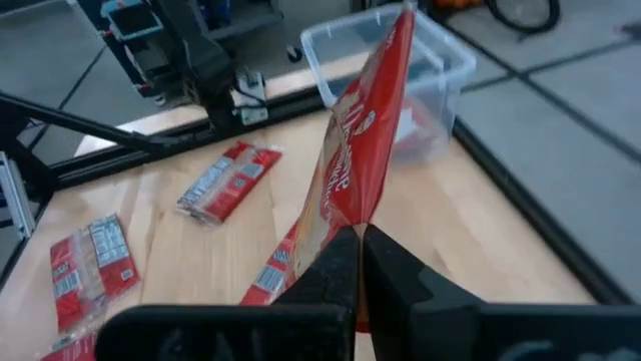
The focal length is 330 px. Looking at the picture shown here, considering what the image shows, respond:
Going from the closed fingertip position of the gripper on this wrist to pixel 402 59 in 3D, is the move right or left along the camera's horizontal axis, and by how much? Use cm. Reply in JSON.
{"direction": "right", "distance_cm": 2.2}

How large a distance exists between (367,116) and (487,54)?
2.534 metres

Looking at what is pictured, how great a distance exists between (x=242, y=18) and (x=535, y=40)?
2207 mm

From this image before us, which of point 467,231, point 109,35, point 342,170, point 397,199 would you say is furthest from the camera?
point 109,35

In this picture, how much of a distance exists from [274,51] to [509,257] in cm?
282.3

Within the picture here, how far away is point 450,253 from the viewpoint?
0.375 metres

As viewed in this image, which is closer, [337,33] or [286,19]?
[337,33]

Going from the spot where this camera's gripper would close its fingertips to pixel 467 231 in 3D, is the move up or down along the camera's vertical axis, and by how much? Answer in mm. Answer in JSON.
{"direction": "down", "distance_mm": 40}

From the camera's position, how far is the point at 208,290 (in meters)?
0.405

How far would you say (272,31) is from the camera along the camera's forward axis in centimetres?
317.0

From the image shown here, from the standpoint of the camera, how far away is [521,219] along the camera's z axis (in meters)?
0.386

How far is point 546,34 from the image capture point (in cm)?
225.9

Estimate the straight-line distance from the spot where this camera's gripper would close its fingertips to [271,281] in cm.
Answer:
29.8

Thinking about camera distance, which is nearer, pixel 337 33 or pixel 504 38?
pixel 337 33

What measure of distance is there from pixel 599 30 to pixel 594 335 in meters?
3.000

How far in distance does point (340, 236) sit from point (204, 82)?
1.678 feet

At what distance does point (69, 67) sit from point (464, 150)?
454.0 cm

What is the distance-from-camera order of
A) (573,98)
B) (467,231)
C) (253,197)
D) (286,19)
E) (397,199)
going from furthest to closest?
(286,19) → (573,98) → (253,197) → (397,199) → (467,231)

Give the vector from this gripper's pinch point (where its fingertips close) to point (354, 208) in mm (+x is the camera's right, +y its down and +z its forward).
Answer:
(1, -10, 2)

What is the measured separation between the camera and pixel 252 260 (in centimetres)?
42.3

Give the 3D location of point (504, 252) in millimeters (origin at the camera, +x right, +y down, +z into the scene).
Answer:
(206, 78, 363)

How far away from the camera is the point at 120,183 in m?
0.598

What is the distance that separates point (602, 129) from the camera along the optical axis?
156.4 centimetres

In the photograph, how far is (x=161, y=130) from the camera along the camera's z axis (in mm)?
658

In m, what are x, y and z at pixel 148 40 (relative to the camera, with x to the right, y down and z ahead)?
(-1.259, -1.034, 2.340)

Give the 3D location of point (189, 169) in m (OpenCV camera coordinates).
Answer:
(-0.238, -0.023, 0.585)

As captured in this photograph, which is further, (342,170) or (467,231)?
(467,231)
